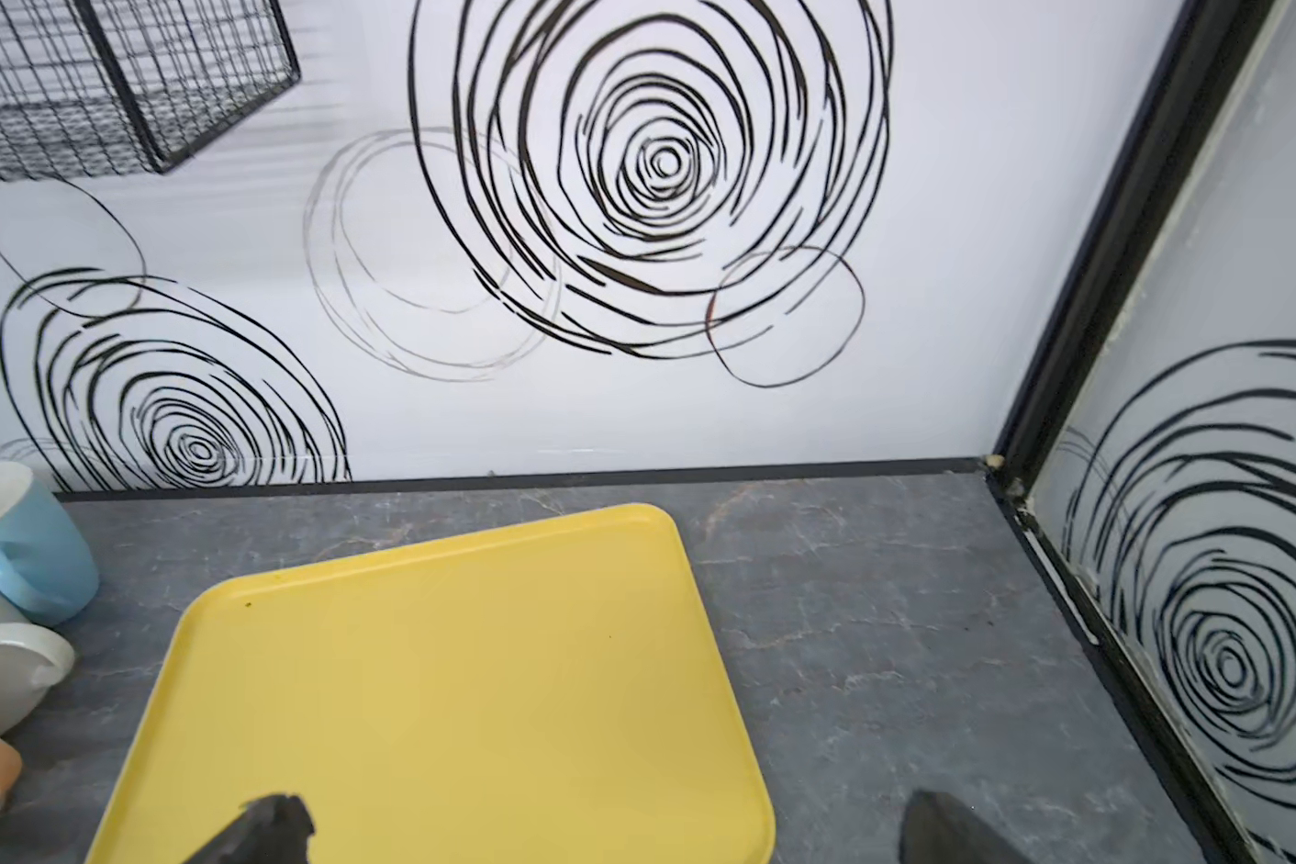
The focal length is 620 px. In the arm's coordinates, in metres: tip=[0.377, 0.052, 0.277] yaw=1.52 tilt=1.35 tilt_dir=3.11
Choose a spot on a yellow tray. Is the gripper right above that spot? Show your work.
Yellow tray: at (450, 726)
Spot straight below the gripper: below the picture
Error right in the picture ≈ -0.118 m
Error up in the picture ≈ 0.169 m
Picture right, in the arm's axes = (cos(yaw), sin(yaw)) = (cos(1.52), sin(1.52)) = (0.051, 0.999)
Picture up, in the arm's axes = (-sin(yaw), cos(yaw)) = (-0.999, 0.051)
Move = error right · picture right + error up · picture up = -0.118 · (0.051, 0.999) + 0.169 · (-0.999, 0.051) = (-0.175, -0.109) m
Goal = tip + move = (0.377, 0.052) + (-0.175, -0.109) = (0.202, -0.057) m
Distance to move = √((-0.175)² + (-0.109)²) = 0.206 m
Lined up (within 0.02 m)? 0.206 ≥ 0.02, so no
